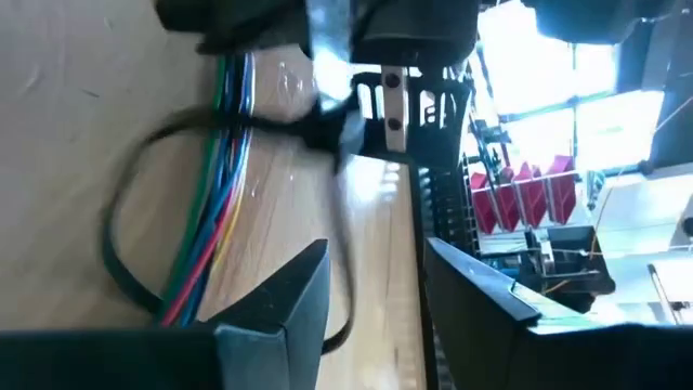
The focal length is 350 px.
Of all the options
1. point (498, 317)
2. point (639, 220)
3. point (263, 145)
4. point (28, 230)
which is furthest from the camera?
point (639, 220)

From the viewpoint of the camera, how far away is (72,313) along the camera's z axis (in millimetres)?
88

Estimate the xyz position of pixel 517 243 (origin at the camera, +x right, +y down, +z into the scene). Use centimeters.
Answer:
(160.5, 45.5, 330.9)

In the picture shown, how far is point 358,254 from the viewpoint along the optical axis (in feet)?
0.783

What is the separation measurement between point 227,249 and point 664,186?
450.6 centimetres

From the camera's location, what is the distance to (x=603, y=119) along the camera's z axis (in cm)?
335.8

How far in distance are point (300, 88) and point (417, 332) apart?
23.2cm

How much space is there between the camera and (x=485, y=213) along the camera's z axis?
382.4 cm

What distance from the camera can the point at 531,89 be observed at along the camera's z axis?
326.2 centimetres

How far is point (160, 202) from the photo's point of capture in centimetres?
11.6

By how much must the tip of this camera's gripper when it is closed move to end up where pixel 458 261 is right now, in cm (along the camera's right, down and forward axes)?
(1.7, -0.2, -2.4)

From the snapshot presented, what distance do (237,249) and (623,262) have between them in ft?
14.647

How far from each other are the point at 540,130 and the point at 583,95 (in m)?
0.462

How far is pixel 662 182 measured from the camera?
3.378 metres

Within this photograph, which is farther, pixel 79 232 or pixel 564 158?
pixel 564 158

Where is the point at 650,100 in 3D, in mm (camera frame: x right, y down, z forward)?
(2752, -863, 3159)

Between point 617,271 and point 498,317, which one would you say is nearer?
point 498,317

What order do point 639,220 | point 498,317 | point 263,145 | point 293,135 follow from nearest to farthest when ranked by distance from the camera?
point 498,317, point 263,145, point 293,135, point 639,220

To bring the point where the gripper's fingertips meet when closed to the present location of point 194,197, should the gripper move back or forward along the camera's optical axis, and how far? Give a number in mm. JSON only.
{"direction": "forward", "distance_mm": 19}

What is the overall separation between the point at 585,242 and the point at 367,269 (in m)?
2.958

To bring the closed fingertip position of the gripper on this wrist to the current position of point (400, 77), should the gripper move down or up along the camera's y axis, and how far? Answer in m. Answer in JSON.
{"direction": "up", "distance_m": 0.064}

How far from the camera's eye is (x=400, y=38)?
0.107 m

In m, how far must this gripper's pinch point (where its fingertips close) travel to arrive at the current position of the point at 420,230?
0.257

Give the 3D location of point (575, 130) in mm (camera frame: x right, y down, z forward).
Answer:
(2241, -635, 3422)

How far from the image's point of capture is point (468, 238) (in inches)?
15.18

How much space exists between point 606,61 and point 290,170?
3.946 metres

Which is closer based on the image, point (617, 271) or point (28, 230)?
point (28, 230)
